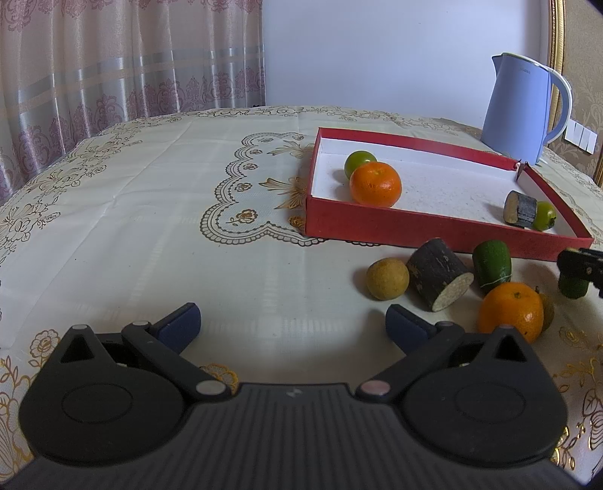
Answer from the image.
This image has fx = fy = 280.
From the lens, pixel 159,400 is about 5.1 cm away.
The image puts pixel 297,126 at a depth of 45.7 cm.
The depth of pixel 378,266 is 16.1 cm.
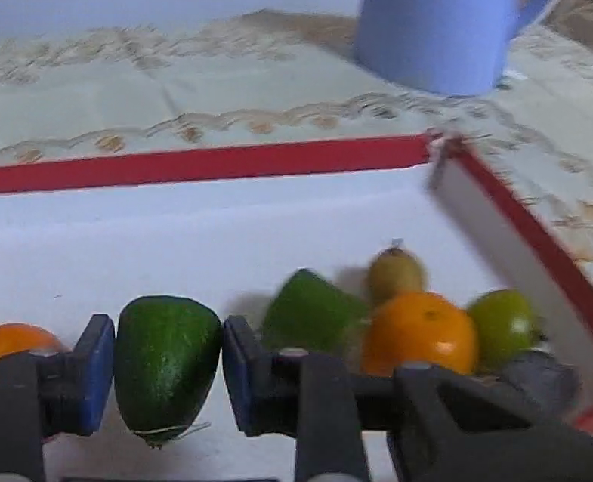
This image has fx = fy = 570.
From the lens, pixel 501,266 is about 28.5 cm away.
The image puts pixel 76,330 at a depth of 21.4 cm.
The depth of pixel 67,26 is 101.9 cm.
